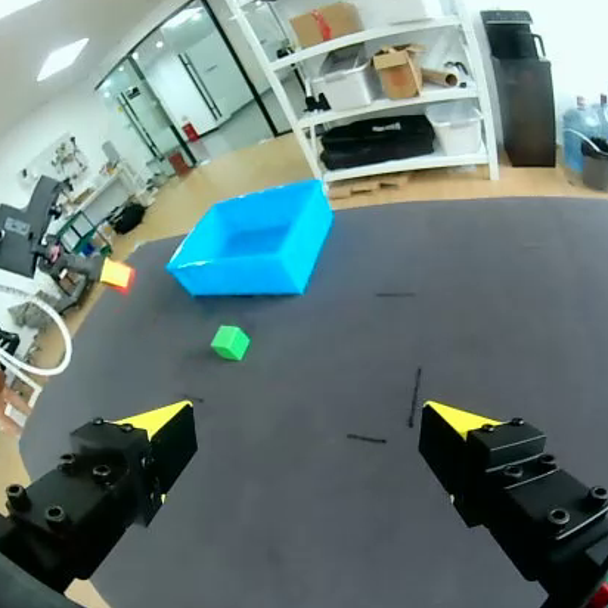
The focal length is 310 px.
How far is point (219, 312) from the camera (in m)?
0.451
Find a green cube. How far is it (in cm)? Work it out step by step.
Location: (230, 344)
Edge pixels: (214, 334), (247, 351)
Size in the image = √((247 − 214)² + (351 − 334)²) = 37 px
True size ≈ 4.6 cm
Distance from the camera = focal length × true size / size in the image = 310 × 4.6 / 37 = 38.5 cm
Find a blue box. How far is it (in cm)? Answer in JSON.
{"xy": [253, 244], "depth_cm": 53.1}
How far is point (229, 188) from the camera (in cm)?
278.8
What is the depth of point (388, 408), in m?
0.264
